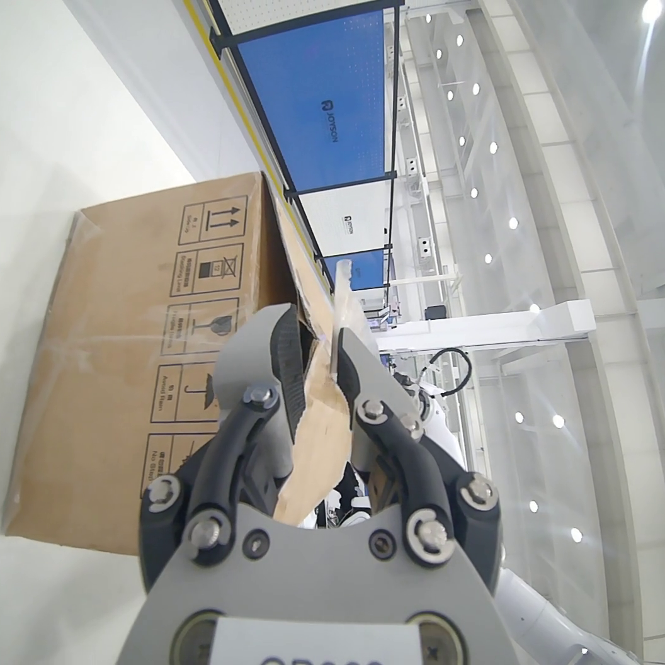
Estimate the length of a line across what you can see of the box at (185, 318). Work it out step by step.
Real size: about 23.1 cm
Edges: (125, 553), (222, 180)
Size in the image = sqrt((222 - 125)^2 + (553 - 180)^2) = 385 px
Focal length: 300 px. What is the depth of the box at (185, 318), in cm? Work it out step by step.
Distance = focal length * real size / size in the image = 300 * 23.1 / 385 = 18.0 cm
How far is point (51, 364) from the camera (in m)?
0.19
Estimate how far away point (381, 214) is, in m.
3.43
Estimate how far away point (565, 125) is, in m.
7.18
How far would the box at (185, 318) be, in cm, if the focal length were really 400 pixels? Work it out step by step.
Distance = focal length * real size / size in the image = 400 * 23.1 / 385 = 24.0 cm
